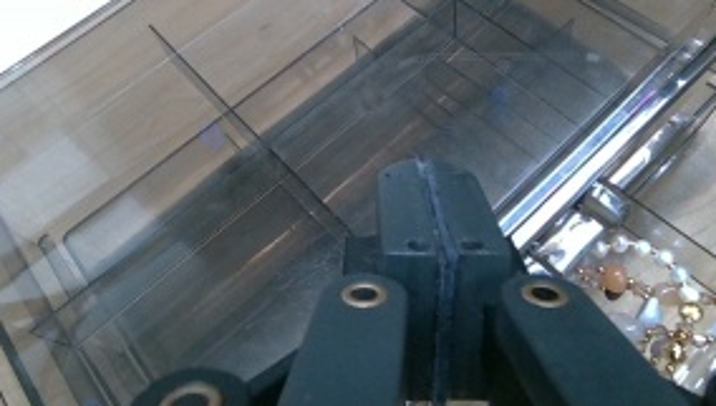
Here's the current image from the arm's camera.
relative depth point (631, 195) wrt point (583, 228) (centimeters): 9.0
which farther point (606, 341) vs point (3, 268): point (3, 268)
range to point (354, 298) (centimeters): 7.3
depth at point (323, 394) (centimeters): 5.7
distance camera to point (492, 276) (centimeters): 8.1
